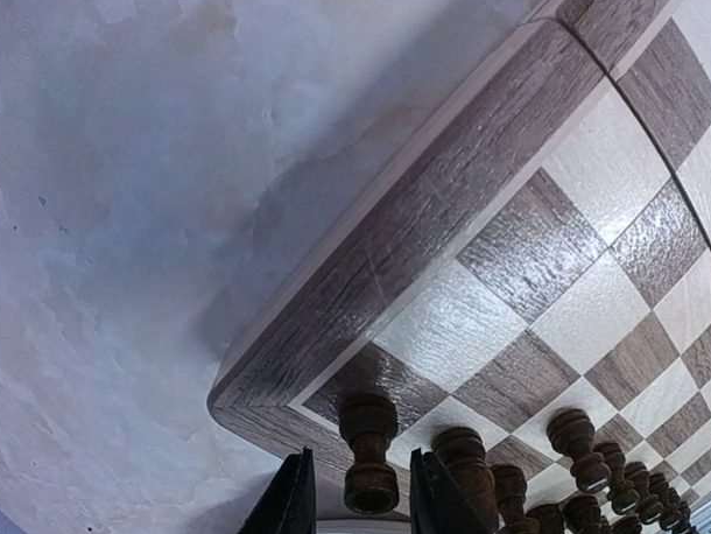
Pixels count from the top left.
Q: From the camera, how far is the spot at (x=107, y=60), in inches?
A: 3.8 in
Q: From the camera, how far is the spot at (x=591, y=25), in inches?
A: 2.8 in
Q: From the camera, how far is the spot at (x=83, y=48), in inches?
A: 3.7 in
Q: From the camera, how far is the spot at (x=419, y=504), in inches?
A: 3.0 in
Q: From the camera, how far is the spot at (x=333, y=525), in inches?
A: 6.1 in
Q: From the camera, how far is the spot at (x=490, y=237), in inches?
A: 3.6 in
